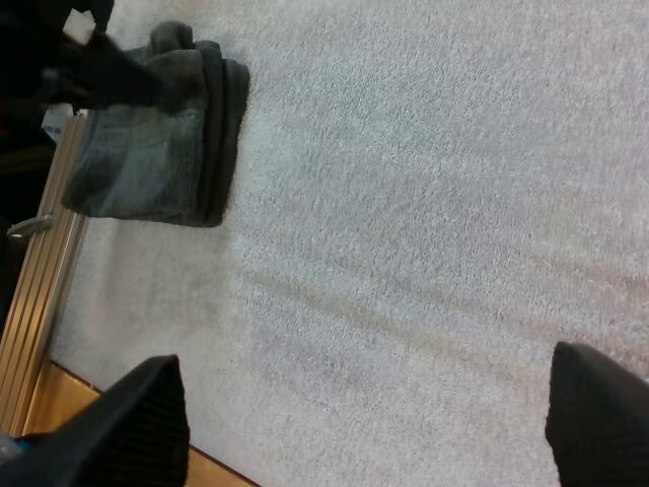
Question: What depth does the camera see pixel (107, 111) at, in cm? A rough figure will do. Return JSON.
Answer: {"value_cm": 58}

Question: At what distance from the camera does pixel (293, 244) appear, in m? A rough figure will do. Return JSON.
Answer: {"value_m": 0.49}

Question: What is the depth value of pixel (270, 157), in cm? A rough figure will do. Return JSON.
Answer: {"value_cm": 52}

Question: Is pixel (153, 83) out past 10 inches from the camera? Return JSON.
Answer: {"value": true}

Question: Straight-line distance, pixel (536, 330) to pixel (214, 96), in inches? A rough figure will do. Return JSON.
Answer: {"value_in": 13}

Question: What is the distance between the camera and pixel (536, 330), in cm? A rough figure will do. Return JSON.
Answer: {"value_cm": 37}

